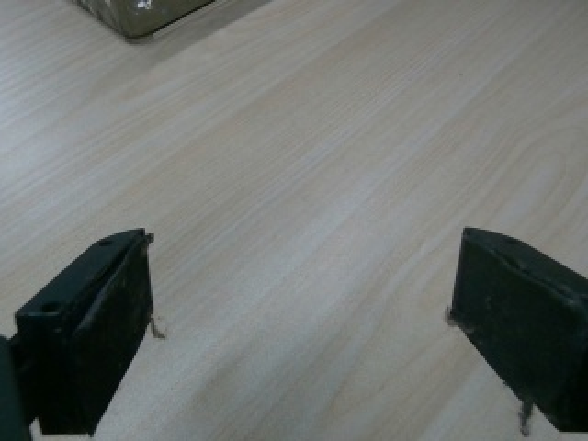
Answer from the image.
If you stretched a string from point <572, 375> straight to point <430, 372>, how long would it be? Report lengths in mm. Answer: 68
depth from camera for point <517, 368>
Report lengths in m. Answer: 0.079
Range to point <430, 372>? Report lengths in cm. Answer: 13.1
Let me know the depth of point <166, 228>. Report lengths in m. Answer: 0.161
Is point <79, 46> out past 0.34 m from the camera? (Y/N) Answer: N
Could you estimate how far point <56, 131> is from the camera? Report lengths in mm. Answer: 192
